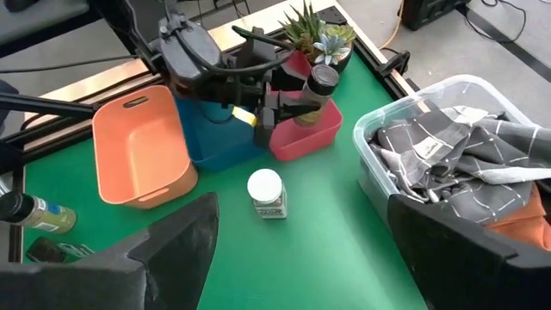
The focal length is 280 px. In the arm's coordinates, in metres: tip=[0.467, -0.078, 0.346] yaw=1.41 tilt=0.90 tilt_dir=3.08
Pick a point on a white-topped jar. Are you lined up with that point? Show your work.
White-topped jar: pixel (264, 184)
Where the gripper would land if lowered straight down: (316, 288)
Gap right in the picture: about -0.059 m
Gap up in the picture: about 0.116 m
Picture right, in the arm's axes = (cos(yaw), sin(yaw)) = (cos(1.41), sin(1.41)) = (0.160, 0.987)
Picture up, in the arm's axes = (-sin(yaw), cos(yaw)) = (-0.987, 0.160)
Move = gap right * picture right + gap up * picture up = -0.059 * (0.160, 0.987) + 0.116 * (-0.987, 0.160) = (-0.124, -0.040) m
Target = tip + move = (0.467, -0.078) + (-0.124, -0.040) = (0.343, -0.118) m
Length of the move = sqrt((-0.124)^2 + (-0.040)^2) = 0.130 m
Lined up (within 0.02 m)? 0.130 >= 0.02, so no
